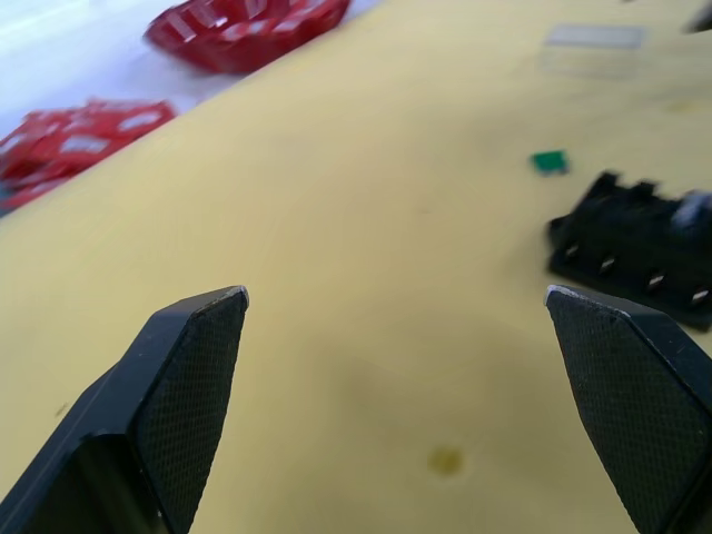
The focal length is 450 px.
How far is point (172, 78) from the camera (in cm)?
51.6
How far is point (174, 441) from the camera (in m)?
0.064
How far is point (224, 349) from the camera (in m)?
0.086
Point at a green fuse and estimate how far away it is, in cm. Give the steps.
Location: (547, 161)
Opposite edges: (535, 165), (568, 161)
Span in the image = √((568 - 535)² + (165 - 161)²) = 33 px
Real span ≈ 1.9 cm
Depth = focal length × real span / span in the image = 450 × 1.9 / 33 = 25.9 cm
